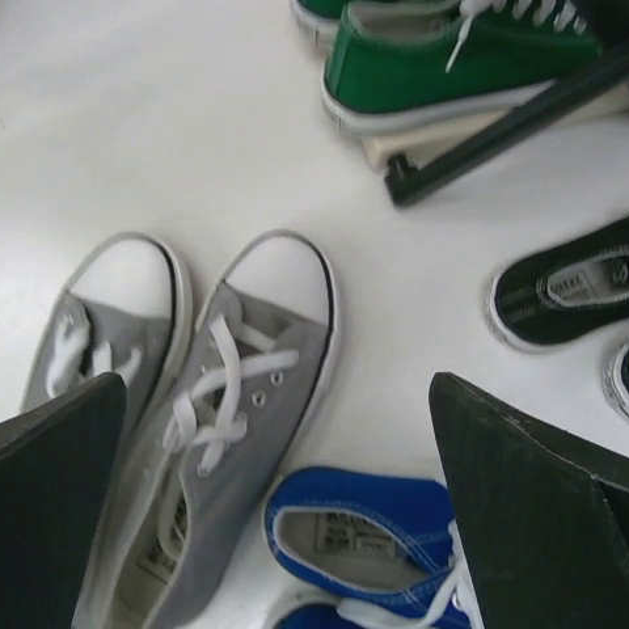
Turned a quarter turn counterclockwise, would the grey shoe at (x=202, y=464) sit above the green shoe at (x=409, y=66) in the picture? No
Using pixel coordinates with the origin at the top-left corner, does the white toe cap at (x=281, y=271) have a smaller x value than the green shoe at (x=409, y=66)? Yes
